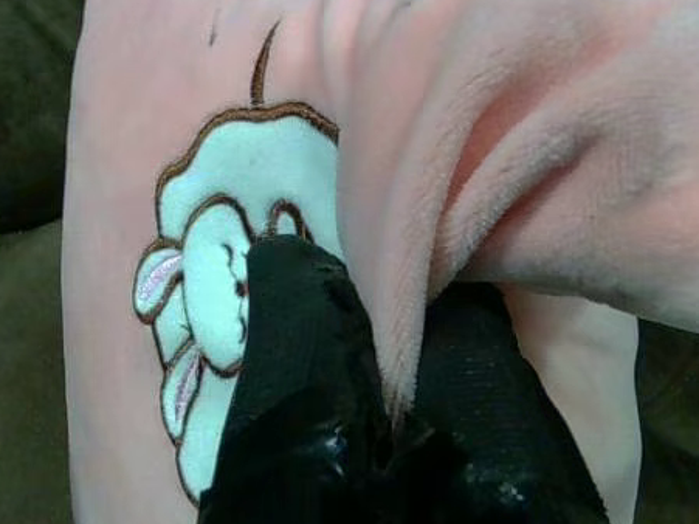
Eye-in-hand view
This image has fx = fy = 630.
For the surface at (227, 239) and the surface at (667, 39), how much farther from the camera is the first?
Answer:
0.070m
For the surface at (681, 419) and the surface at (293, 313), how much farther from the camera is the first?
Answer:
0.315m
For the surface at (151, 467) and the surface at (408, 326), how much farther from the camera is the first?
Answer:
0.099m
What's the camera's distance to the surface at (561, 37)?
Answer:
0.064m
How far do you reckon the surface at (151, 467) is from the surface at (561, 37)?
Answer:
0.145m
